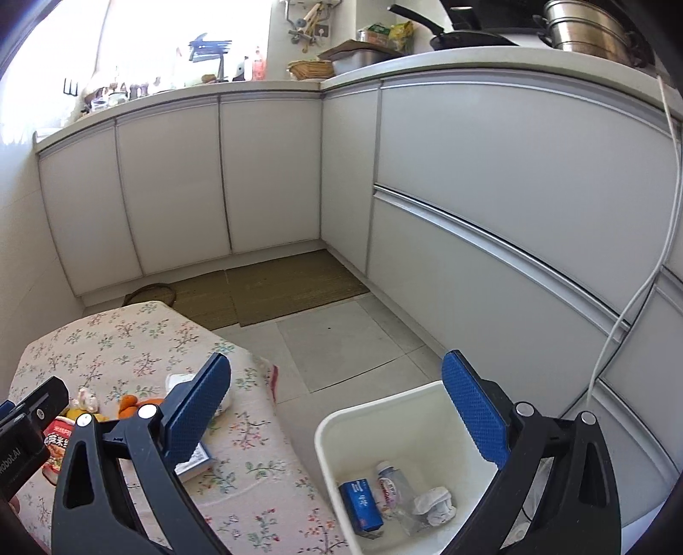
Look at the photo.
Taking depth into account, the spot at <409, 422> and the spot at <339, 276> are 76 cm apart.
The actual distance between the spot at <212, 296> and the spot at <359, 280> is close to 58 cm.
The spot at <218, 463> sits 23 cm from the camera.
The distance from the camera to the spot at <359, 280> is 105 cm.
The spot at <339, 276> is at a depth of 107 cm.
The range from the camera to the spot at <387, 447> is 38 cm.
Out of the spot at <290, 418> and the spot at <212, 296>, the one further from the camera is the spot at <212, 296>.
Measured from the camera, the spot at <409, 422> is 36 cm away.
